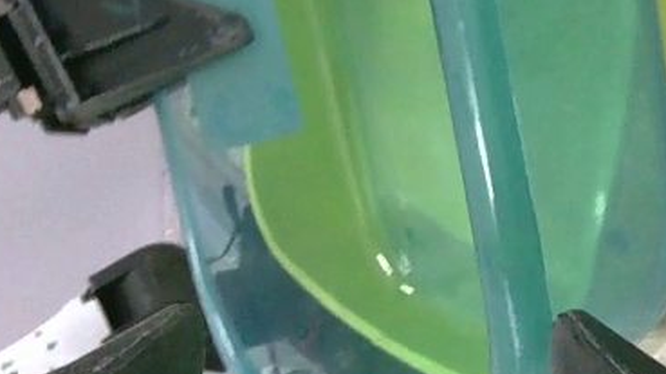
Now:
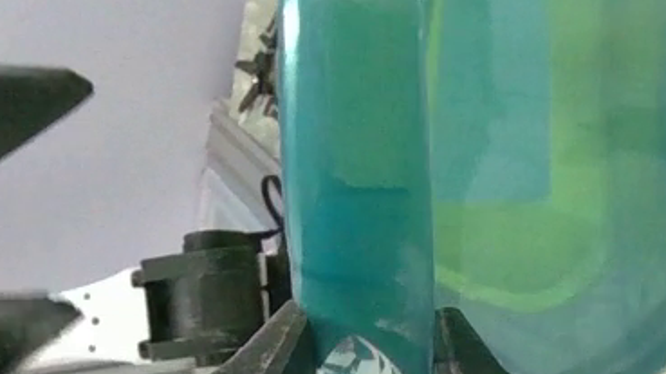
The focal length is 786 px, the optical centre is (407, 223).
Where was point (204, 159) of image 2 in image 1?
[164, 162]
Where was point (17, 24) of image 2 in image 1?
out of view
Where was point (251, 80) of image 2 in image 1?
hidden
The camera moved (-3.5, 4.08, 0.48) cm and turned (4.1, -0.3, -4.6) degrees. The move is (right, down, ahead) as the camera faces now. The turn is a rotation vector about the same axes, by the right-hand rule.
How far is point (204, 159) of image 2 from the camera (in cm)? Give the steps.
Same point in image 1: (164, 162)
Lens distortion: small
Corrected for the turn = (164, 162) rotated by (-4.1, 0.3, 4.6) degrees = (173, 199)
Shift in y = 199 − 159 = 40 px
Pixels from centre = 199 − 223 = -24 px
Depth = (focal length × move down − pixels from centre × move ahead) ÷ shift = (786 × 4.08 − (-24) × 0.48) ÷ 40 = (3206.88 − (-11.52)) ÷ 40 = 3218.4 ÷ 40 = 80.5 cm
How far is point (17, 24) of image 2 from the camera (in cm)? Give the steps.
Same point in image 1: out of view, so can't triangulate
Depth by eye ≈ 65.7 cm
